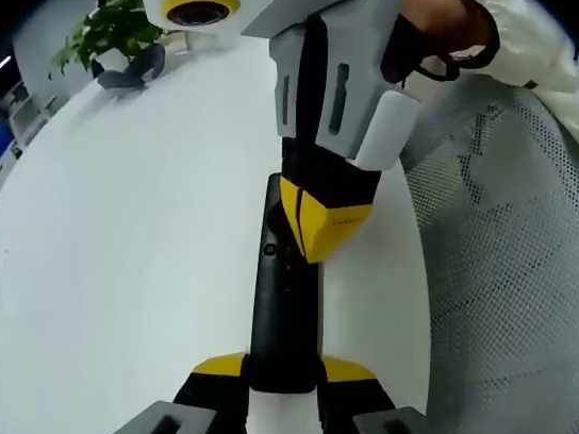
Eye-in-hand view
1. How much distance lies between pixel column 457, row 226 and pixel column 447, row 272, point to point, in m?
About 0.042 m.
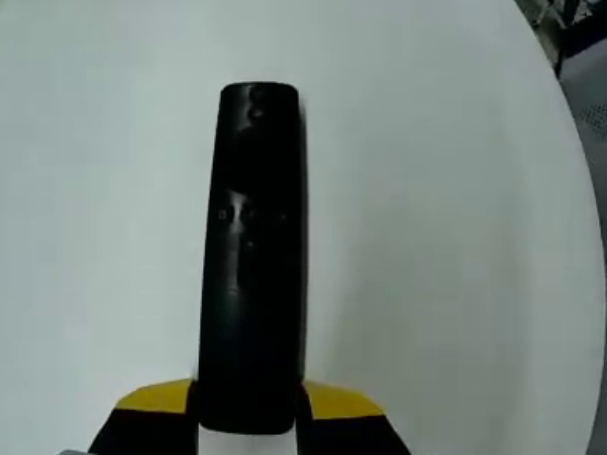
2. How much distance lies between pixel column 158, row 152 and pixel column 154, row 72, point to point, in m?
About 0.054 m.
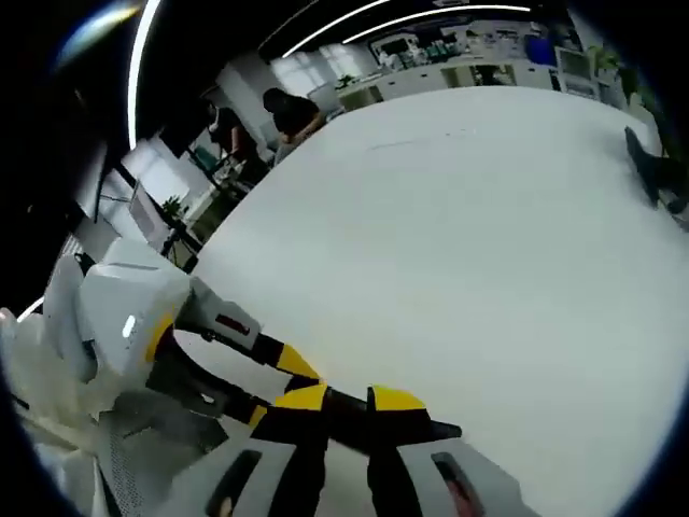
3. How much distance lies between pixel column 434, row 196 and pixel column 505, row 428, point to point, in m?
About 0.264 m.
